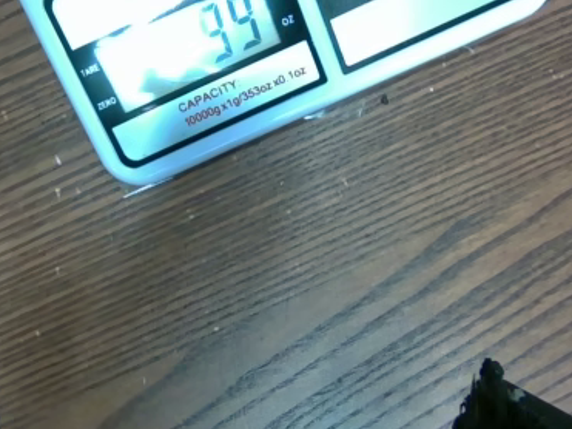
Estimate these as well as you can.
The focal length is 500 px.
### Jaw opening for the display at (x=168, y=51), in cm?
About 2.0 centimeters

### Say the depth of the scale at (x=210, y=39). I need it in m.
About 0.149 meters

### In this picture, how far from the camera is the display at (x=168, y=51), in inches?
About 5.8 inches

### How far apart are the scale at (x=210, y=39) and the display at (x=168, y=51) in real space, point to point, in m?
About 0.013 meters

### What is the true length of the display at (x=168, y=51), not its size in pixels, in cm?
About 5.2 centimeters

